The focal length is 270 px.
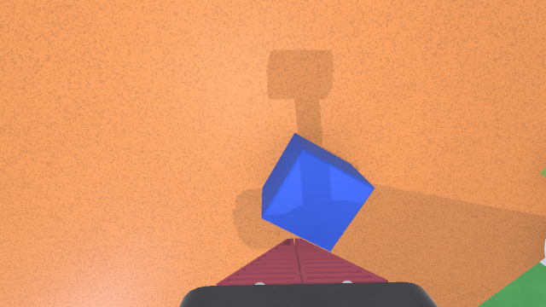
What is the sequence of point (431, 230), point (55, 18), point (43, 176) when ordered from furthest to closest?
point (431, 230)
point (43, 176)
point (55, 18)

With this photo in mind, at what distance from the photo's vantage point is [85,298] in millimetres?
231

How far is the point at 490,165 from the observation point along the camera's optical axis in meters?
0.208

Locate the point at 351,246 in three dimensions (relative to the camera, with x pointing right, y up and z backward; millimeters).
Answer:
(66, -78, -224)

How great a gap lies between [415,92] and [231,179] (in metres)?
0.149

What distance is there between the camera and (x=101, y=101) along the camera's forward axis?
0.187 meters

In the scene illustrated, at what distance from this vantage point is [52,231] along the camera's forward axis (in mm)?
213

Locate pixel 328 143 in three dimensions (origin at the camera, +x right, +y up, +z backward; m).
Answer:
(0.041, 0.007, -0.200)

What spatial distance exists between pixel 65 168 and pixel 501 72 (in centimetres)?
32.6

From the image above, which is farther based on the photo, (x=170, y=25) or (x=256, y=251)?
(x=256, y=251)

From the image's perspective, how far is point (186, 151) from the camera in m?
0.198

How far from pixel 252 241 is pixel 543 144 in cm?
23.9

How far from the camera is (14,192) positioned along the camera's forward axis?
0.203 metres

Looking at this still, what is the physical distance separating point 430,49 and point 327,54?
0.235 ft

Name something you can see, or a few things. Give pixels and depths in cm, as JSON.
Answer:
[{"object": "cube", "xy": [313, 193], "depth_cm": 15.6}]

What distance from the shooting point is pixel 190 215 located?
8.36 inches

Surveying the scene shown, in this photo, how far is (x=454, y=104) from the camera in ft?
0.638

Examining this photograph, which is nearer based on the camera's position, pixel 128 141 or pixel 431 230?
pixel 128 141
